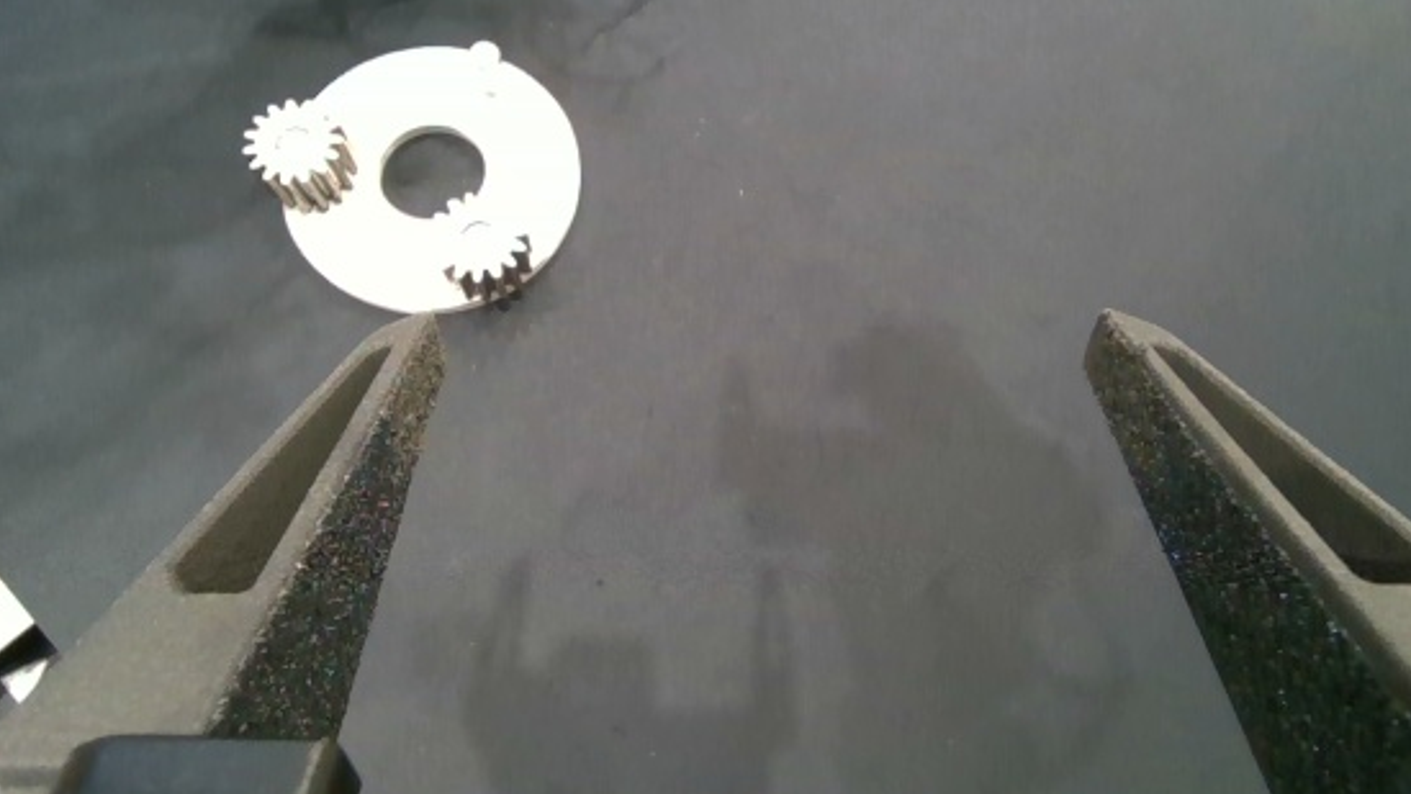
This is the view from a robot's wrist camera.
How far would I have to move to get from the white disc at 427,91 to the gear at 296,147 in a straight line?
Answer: About 67 millimeters
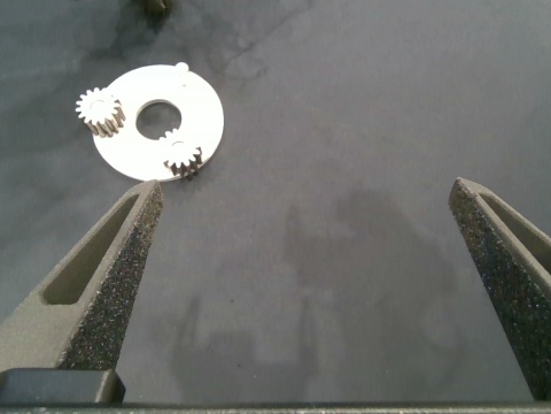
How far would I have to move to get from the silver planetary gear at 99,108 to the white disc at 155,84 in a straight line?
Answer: About 66 millimeters
